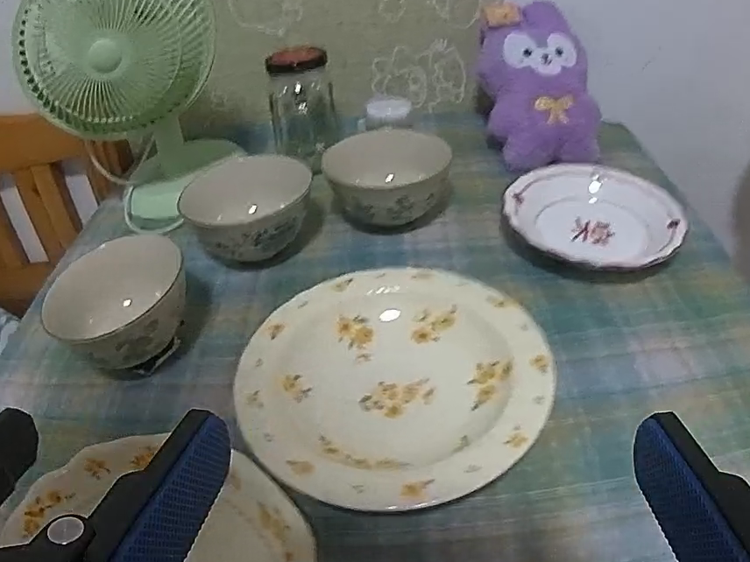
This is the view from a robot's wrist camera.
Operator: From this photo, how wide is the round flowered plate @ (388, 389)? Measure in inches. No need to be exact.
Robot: 8 in
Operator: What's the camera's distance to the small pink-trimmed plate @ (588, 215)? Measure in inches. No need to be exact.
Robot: 21 in
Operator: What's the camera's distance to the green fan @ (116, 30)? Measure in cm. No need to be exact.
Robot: 39 cm
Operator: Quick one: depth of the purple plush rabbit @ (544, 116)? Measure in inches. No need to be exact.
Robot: 23 in
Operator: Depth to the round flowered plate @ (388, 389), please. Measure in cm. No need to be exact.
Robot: 36 cm
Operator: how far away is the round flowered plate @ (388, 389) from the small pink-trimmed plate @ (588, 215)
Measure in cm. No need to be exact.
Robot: 28 cm
